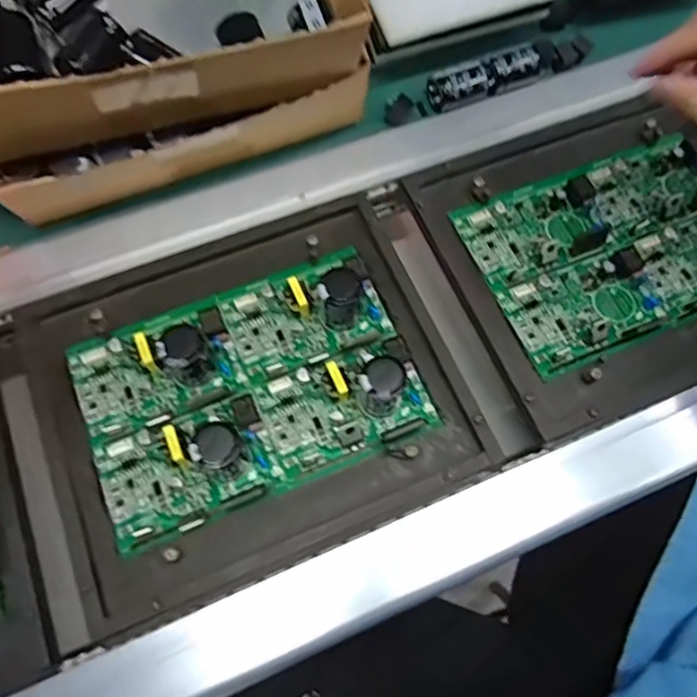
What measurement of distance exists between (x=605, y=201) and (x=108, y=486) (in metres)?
0.425

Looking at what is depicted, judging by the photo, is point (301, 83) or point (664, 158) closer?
point (301, 83)

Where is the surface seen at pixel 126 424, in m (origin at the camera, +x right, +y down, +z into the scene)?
(-0.148, 0.051, 0.394)

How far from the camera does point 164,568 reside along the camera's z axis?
0.351 m

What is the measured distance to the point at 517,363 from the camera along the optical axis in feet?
1.359

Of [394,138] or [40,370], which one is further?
[394,138]

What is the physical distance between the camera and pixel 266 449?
388mm

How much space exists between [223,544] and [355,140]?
1.079 ft

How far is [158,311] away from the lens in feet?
1.407

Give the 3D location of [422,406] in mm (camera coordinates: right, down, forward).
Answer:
(50, 40, 400)

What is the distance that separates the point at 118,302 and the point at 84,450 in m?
0.107

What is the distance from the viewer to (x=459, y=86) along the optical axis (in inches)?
18.82

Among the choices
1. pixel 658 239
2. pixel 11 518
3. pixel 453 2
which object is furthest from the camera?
pixel 453 2

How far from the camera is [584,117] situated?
49.2 centimetres

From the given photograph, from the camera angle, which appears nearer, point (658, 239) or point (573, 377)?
point (573, 377)

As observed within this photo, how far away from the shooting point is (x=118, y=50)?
14.71 inches

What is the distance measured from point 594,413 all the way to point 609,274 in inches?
4.17

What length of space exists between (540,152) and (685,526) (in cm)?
36.1

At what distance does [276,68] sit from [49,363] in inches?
9.72

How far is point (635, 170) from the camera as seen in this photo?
481mm

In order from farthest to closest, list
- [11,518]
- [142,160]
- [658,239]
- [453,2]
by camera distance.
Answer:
[453,2], [658,239], [142,160], [11,518]

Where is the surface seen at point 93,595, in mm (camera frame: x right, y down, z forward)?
(-150, 146, 348)

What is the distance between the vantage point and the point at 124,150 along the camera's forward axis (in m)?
0.418
